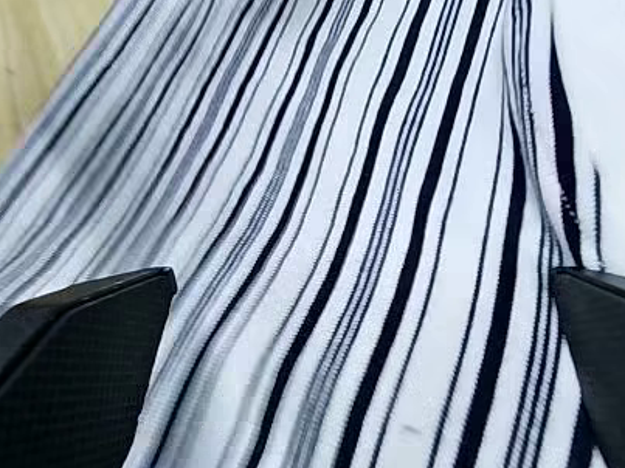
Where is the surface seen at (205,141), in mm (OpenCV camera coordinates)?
(-39, -34, 181)

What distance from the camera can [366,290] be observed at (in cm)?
11.9

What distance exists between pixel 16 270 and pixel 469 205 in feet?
0.565

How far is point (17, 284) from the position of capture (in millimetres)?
191

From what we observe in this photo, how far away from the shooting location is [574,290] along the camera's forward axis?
0.265ft

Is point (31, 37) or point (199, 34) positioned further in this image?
point (31, 37)

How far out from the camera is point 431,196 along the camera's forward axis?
0.407ft

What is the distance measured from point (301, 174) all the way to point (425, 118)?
1.66 inches

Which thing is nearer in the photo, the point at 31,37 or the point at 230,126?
the point at 230,126

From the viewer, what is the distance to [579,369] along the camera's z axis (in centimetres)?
8.5

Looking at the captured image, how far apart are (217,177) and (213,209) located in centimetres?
1.4

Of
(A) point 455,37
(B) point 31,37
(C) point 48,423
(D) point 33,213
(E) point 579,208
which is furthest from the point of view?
(B) point 31,37

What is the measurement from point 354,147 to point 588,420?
97 millimetres

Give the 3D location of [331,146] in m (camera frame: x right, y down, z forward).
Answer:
(0.006, -0.028, 0.152)

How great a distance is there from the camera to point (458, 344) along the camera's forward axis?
0.101 meters

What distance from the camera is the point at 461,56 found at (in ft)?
0.476

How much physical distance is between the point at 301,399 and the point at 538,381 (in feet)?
0.176

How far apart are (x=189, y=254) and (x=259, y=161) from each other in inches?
1.50

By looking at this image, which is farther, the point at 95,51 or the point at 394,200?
the point at 95,51

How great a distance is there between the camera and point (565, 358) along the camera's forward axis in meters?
0.090

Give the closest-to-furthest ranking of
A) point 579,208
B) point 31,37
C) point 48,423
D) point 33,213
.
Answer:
point 48,423
point 579,208
point 33,213
point 31,37

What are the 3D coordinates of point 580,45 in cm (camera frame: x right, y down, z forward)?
(6.9, -4.9, 11.6)

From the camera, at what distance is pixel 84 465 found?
7.3 cm
